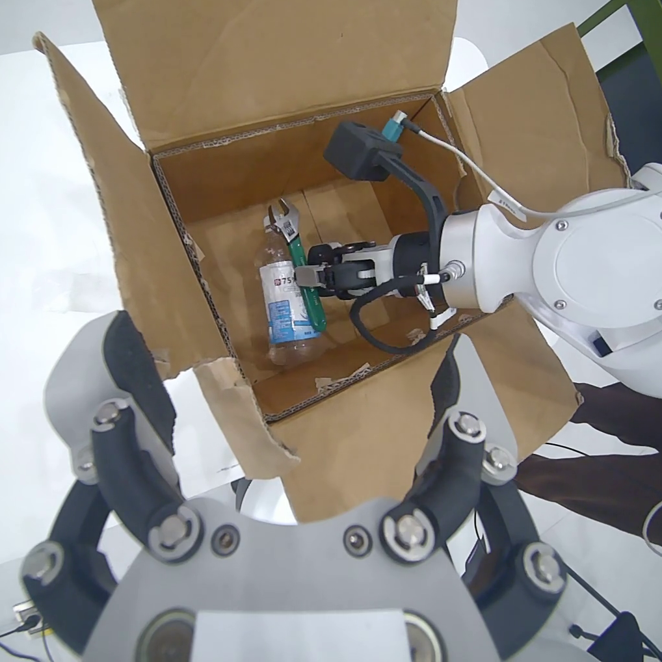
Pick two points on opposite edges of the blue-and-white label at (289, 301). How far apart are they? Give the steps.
Physical span ≈ 9.0 cm
Endpoints: (283, 261), (295, 340)
Apparent span = √((295 - 283)² + (340 - 261)²) = 80 px
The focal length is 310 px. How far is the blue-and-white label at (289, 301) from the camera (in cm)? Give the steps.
Distance = focal length × physical span / apparent span = 310 × 9.0 / 80 = 34.9 cm
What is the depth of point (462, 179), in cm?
32.8
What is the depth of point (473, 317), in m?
0.306
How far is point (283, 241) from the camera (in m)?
0.391
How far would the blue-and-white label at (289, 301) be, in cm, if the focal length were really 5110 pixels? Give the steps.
Distance = focal length × physical span / apparent span = 5110 × 9.0 / 80 = 574.9 cm
